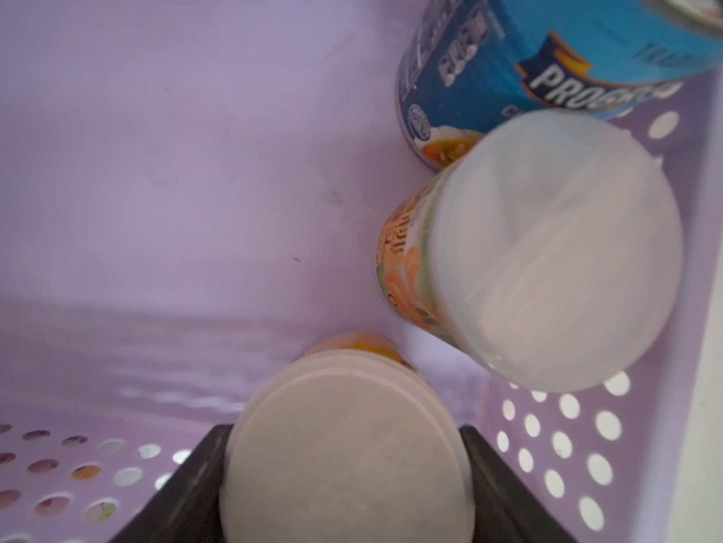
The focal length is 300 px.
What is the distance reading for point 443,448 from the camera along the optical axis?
84 mm

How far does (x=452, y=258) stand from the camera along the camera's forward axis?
8.4cm

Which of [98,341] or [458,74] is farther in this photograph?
[98,341]

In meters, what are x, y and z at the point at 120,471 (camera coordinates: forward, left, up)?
(0.111, 0.092, -0.071)

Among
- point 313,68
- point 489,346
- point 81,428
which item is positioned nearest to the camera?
point 489,346

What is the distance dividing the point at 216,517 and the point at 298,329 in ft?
0.288

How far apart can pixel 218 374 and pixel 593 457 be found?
0.542 ft

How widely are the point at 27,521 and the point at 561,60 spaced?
194mm

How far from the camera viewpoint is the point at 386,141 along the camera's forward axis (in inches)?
6.57

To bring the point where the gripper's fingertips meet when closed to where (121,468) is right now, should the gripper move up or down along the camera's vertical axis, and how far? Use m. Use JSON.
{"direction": "down", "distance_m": 0.020}

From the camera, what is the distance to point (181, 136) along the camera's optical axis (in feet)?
0.487

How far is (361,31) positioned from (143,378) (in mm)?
203

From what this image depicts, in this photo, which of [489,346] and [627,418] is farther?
[627,418]

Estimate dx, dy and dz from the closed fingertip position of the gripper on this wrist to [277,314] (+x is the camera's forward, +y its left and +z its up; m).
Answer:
(0.063, 0.042, 0.029)

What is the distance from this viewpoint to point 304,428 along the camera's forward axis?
83mm

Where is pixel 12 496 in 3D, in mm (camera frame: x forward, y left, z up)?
(91, 110, -66)

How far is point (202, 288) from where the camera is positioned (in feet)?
0.497

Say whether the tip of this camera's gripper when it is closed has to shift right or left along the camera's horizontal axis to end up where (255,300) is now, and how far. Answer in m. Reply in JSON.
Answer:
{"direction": "left", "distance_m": 0.052}

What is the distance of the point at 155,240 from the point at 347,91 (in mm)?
122

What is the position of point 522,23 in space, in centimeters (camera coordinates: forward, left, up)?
(8.3, -4.3, 6.2)

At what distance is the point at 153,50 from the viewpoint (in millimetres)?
146

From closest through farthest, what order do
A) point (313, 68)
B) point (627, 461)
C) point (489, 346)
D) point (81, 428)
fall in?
point (489, 346) → point (627, 461) → point (81, 428) → point (313, 68)

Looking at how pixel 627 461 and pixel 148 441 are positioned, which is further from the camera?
pixel 148 441

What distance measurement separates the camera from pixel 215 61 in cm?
15.1

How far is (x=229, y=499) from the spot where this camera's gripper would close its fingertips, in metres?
0.036

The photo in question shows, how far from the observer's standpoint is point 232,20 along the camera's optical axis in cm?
15.2

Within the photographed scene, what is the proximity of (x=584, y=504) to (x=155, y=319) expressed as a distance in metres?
0.199
